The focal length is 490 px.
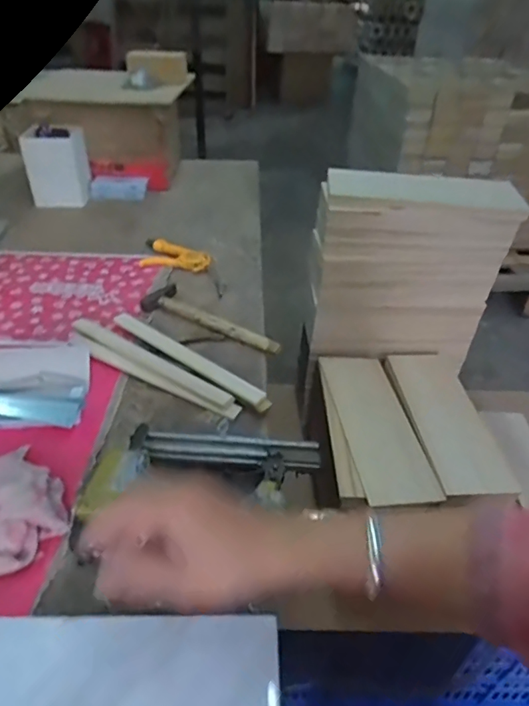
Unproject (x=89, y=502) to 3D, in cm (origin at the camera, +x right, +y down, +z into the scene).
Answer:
(-15.7, 13.4, 44.3)

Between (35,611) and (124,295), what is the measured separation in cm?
52.0

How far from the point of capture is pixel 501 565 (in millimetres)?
312

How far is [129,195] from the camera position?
1160 millimetres

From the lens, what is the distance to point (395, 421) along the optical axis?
0.720 meters

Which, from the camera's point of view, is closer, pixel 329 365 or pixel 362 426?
pixel 362 426

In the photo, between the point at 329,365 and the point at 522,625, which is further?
the point at 329,365

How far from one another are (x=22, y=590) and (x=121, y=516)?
0.606 ft

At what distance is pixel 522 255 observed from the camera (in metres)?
2.254

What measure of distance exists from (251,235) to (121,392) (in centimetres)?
48.4

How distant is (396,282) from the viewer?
76.6 cm

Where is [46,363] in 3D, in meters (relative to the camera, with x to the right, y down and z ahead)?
(-0.291, 0.015, 0.656)

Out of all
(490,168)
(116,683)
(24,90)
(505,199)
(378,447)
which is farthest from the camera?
(490,168)

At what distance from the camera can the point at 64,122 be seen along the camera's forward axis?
1.106 m

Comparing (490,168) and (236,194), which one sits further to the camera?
(490,168)

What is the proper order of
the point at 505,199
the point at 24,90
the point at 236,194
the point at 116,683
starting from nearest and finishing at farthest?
the point at 116,683, the point at 505,199, the point at 236,194, the point at 24,90

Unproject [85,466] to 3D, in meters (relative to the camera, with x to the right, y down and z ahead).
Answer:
(-0.205, 0.129, 0.563)

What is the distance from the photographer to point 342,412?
722 millimetres

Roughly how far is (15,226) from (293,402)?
679 millimetres

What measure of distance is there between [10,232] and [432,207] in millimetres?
812

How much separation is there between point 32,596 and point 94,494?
0.341ft

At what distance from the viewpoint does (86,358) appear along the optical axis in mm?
678

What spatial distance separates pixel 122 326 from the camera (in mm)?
746
